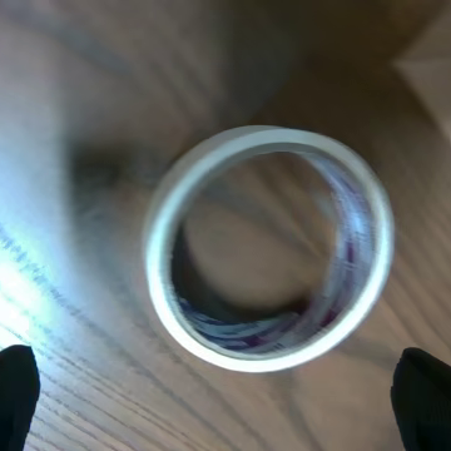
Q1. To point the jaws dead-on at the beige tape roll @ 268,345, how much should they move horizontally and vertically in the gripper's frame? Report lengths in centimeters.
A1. You'd move 2.3cm to the right and 4.1cm down.

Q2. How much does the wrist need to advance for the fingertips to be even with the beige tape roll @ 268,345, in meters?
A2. 0.053m more.

